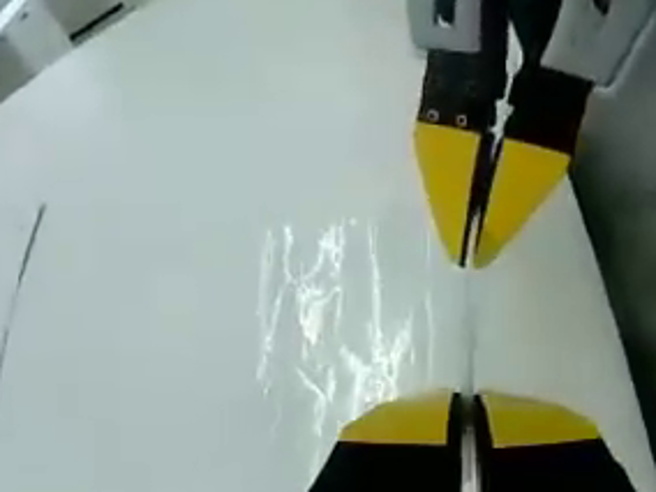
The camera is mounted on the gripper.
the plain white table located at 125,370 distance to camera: 36 cm.
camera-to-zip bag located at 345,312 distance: 29 cm.
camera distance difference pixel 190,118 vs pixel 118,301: 9 cm.
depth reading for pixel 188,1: 72 cm.
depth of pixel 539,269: 25 cm.
